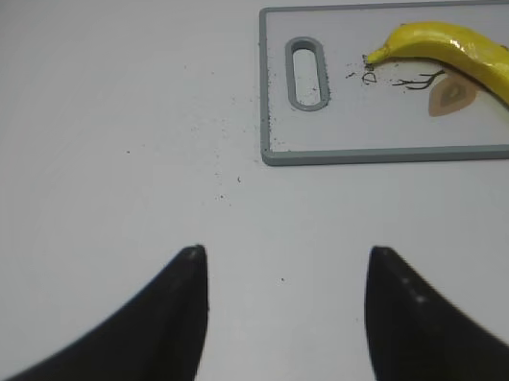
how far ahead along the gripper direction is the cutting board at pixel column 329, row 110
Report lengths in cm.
The cutting board at pixel column 329, row 110: 33.4 cm.

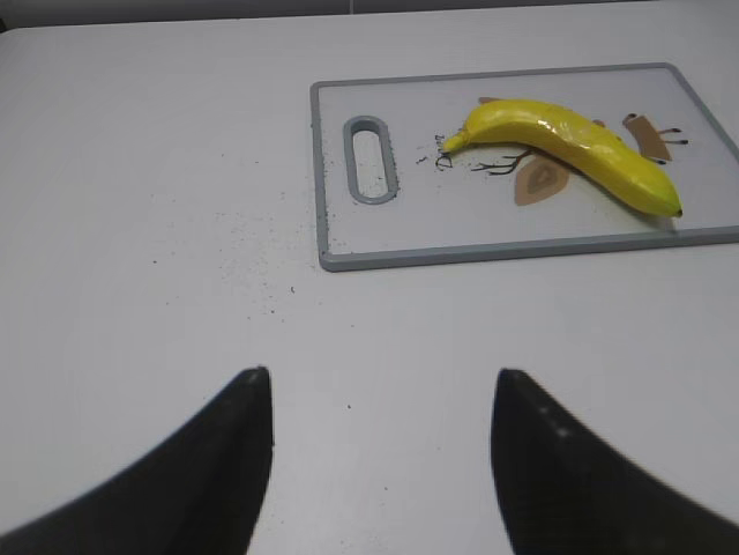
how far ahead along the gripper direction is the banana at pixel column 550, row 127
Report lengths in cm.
The banana at pixel column 550, row 127: 36.4 cm.

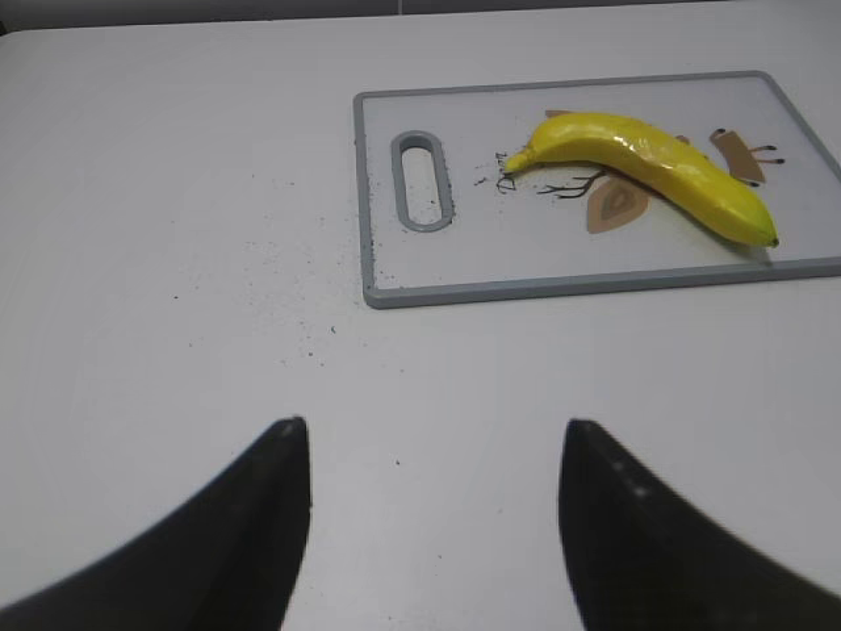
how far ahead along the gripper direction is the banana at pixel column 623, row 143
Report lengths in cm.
The banana at pixel column 623, row 143: 36.5 cm.

